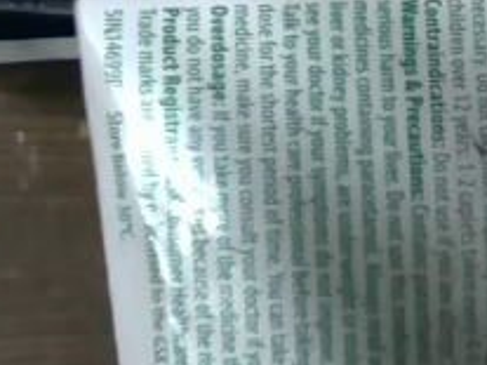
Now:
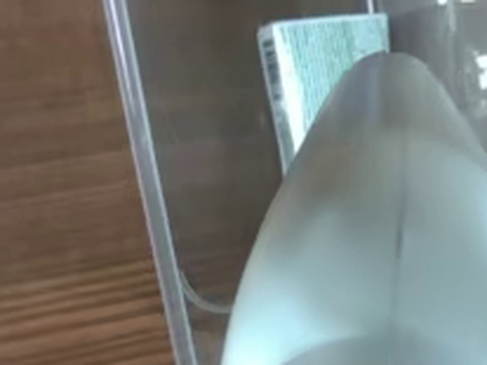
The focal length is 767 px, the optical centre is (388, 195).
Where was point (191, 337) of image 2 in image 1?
out of view
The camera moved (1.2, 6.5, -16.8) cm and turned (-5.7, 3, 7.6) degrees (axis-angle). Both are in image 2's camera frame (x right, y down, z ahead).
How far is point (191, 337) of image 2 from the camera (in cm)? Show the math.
In image 1: out of view, so can't triangulate
Estimated depth ≈ 32.9 cm
